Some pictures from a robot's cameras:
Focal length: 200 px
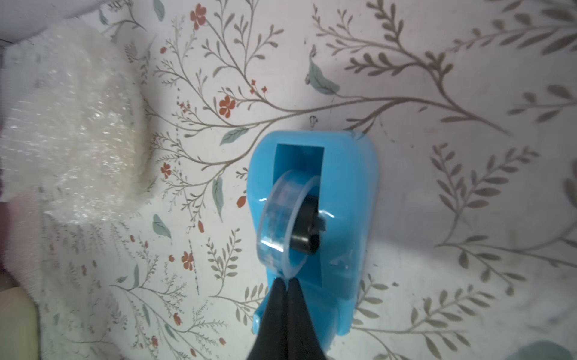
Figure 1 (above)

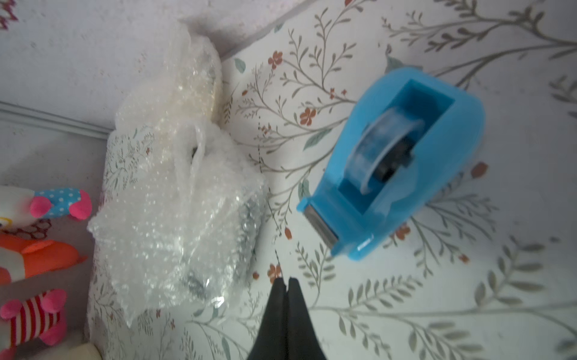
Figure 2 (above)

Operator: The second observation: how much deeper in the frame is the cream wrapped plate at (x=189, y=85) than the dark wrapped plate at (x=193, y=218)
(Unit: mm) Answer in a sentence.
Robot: The distance from the camera to the cream wrapped plate at (x=189, y=85) exceeds that to the dark wrapped plate at (x=193, y=218) by 62 millimeters.
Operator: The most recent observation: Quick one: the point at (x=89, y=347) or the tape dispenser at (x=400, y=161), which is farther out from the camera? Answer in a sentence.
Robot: Comparing the point at (x=89, y=347) and the tape dispenser at (x=400, y=161), the more distant object is the point at (x=89, y=347).
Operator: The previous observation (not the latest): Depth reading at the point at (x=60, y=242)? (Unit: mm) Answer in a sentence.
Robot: As far as I can tell, the point at (x=60, y=242) is 330 millimeters from the camera.
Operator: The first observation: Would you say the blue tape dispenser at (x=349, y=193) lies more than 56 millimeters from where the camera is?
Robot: yes
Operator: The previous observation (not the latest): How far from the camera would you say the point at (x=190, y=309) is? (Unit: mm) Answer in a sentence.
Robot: The z-distance from the camera to the point at (x=190, y=309) is 185 millimeters.
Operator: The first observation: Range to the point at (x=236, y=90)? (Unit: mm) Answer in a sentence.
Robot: Looking through the camera, the point at (x=236, y=90) is about 149 millimeters away.
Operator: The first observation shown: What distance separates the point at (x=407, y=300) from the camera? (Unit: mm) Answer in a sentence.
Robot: The camera's distance to the point at (x=407, y=300) comes out to 105 millimeters.
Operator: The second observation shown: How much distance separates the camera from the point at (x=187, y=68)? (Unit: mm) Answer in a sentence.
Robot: From where the picture was taken, the point at (x=187, y=68) is about 228 millimeters away.
